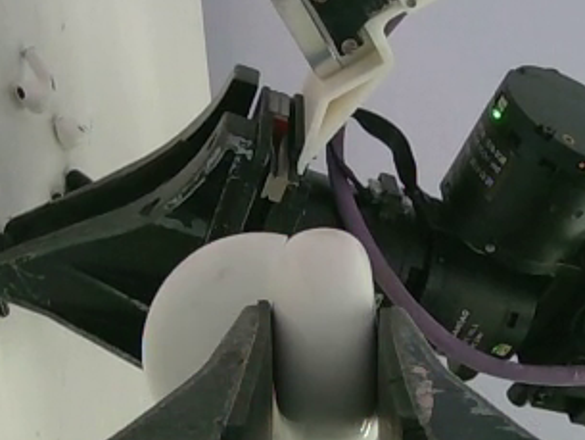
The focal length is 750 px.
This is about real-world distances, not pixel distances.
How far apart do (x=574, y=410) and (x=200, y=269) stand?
20.0 centimetres

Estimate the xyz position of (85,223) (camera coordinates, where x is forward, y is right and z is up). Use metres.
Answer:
(0.277, -0.075, -0.001)

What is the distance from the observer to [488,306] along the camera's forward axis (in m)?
0.284

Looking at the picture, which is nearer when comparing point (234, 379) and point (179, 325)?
point (234, 379)

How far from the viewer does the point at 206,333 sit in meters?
0.155

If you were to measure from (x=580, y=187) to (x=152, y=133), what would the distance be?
14.60 inches

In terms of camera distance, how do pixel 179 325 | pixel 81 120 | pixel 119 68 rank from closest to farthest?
pixel 179 325 → pixel 81 120 → pixel 119 68

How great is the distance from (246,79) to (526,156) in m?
0.111

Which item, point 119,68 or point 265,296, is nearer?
point 265,296

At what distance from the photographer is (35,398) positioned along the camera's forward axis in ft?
1.081

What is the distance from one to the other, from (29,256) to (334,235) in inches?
6.44

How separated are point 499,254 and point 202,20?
1.885 feet

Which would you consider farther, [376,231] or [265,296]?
[376,231]

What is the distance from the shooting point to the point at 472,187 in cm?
26.2

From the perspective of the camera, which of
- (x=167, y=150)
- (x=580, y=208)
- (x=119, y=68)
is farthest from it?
(x=119, y=68)

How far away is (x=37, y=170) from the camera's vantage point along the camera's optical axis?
13.86 inches

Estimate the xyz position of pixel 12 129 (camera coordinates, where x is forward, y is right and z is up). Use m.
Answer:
(0.329, -0.120, 0.039)

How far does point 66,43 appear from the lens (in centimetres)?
39.8

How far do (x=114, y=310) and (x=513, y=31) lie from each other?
65.3cm

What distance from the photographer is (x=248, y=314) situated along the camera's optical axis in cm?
13.7

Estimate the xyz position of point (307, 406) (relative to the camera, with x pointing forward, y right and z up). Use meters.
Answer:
(0.139, 0.003, -0.034)

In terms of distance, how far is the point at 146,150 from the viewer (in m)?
0.535

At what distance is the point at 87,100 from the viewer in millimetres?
424
